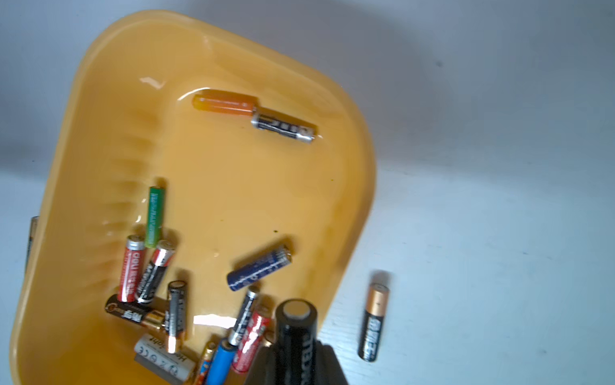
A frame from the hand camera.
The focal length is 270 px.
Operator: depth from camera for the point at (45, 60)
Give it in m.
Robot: 0.203m
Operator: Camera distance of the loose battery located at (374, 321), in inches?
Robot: 7.0in
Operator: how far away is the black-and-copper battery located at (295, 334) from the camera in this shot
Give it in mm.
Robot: 78mm
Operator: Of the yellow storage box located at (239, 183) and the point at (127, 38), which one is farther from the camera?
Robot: The yellow storage box located at (239, 183)
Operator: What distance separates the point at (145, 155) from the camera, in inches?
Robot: 7.7in
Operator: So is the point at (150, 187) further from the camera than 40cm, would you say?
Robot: Nope
